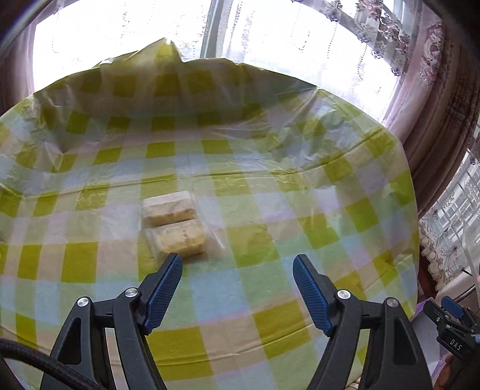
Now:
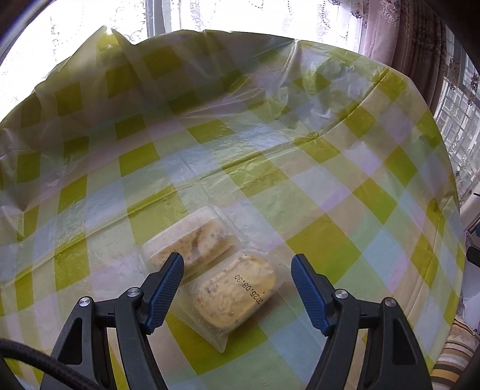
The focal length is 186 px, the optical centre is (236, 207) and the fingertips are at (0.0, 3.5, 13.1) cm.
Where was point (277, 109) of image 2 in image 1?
[273, 143]
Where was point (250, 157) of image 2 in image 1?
[234, 172]
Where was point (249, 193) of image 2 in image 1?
[219, 194]
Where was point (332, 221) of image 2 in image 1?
[266, 230]
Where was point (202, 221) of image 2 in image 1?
[181, 197]
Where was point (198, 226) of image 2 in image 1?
[178, 199]
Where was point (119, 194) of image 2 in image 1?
[140, 168]
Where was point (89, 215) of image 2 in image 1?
[116, 174]
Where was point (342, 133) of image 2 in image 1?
[318, 175]
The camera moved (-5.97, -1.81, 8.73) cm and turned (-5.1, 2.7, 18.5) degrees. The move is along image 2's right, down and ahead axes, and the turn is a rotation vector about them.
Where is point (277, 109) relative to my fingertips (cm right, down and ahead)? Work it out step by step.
In image 1: (273, 143)
Lens distortion: too large to triangulate
Estimated depth ≈ 27.9 cm
Right of the camera ≈ 6.9 cm
Down from the camera ≈ -16.8 cm
From the fingertips = (right, down, depth) − fingertips = (6.9, -16.8, 27.9) − (0.0, 3.5, 13.1) = (6.9, -20.3, 14.8) cm
Between the fingers? no
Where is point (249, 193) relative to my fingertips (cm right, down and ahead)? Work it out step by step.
In image 1: (219, 194)
Lens distortion: small
Without the rotation = (219, 194) rotated by (5.1, -2.7, -18.5) degrees = (204, 185)
Shift in x = 204 − 249 = -45 px
Pixels from centre = 204 − 236 = -32 px
Depth = (focal length × move right − pixels from centre × move ahead) ÷ shift = (186 × (-5.97) − (-32) × 8.73) ÷ (-45) = (-1110.42 − (-279.36)) ÷ (-45) = -831.06 ÷ (-45) = 18.5 cm
Right of the camera = (x − centre x) × depth ÷ focal length = (249 − 236) × 18.5 ÷ 186 = 1.3 cm
Down from the camera = (y − centre y) × depth ÷ focal length = (193 − 207) × 18.5 ÷ 186 = -1.4 cm
From the fingertips = (right, down, depth) − fingertips = (1.3, -1.4, 18.5) − (0.0, 3.5, 13.1) = (1.3, -4.9, 5.4) cm
Between the fingers? no
